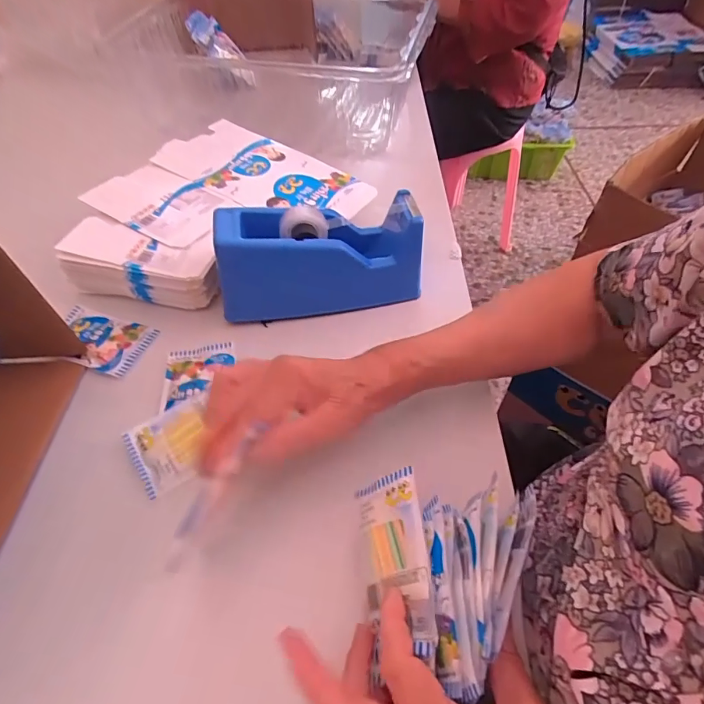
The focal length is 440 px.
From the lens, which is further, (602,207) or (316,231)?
(602,207)

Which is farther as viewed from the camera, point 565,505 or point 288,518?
point 288,518

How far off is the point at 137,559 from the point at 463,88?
1.10 meters

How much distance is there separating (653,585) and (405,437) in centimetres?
21.9

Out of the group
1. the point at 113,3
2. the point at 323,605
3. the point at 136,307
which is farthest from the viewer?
the point at 113,3

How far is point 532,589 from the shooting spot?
29.0 cm

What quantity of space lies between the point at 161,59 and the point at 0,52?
1.400 feet

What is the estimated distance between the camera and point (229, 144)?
597 mm

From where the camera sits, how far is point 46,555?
32.9cm

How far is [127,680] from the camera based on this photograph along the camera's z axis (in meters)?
0.30

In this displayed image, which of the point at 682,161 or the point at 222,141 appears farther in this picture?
the point at 682,161

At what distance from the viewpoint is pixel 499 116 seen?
1.07 m

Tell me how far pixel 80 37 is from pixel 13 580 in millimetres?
898

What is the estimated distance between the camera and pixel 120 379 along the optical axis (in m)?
0.41

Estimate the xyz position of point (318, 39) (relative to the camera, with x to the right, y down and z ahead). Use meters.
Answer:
(-0.067, -0.626, 0.881)

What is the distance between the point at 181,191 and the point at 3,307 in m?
0.23

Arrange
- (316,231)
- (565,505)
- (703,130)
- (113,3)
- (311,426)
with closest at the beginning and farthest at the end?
(311,426) < (565,505) < (316,231) < (113,3) < (703,130)

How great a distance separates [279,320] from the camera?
1.486 feet

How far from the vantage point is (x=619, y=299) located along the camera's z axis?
0.31m

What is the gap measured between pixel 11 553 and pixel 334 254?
344mm

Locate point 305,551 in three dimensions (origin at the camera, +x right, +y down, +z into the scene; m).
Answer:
(-0.040, 0.172, 0.378)

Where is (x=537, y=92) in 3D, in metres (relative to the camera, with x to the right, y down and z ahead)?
(0.448, -0.626, 1.062)

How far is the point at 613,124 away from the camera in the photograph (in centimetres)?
211.0
